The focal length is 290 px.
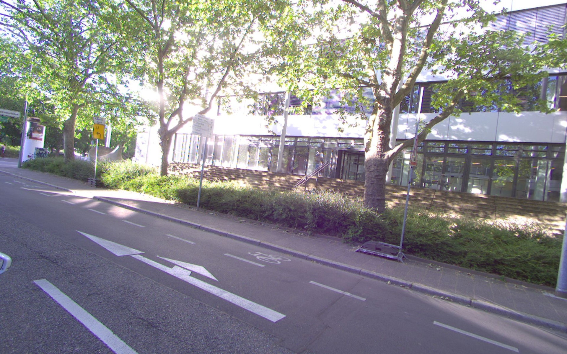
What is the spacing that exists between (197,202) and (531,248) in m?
10.5

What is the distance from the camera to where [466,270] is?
6.75 m

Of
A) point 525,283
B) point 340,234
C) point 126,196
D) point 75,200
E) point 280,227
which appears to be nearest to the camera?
point 525,283

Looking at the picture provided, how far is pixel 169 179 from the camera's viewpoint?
1390 cm

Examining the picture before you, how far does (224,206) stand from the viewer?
10891 mm

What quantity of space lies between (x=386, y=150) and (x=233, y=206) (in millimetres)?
5609

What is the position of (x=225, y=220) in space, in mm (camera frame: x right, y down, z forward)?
(-2029, 1171, 9940)

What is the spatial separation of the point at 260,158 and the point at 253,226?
2132cm

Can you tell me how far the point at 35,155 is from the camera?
74.2ft

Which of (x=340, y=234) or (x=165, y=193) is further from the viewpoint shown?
(x=165, y=193)

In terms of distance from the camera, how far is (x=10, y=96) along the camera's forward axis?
37.8m

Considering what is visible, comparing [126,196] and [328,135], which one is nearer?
[126,196]

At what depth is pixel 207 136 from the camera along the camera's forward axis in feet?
36.8

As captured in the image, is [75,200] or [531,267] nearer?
[531,267]

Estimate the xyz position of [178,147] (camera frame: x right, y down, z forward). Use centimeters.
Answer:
(-1220, -417, 3333)

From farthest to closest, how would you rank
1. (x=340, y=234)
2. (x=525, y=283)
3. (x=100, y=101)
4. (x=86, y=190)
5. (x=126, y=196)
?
(x=100, y=101) → (x=86, y=190) → (x=126, y=196) → (x=340, y=234) → (x=525, y=283)

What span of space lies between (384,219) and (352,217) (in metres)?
0.91

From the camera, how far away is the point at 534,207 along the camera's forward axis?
1248cm

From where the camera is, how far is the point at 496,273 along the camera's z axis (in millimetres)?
6662

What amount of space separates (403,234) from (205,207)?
7.44m

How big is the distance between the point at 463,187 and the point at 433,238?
13.0m

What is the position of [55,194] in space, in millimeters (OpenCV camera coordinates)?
(-9096, 375, 11555)

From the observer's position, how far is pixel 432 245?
23.9ft
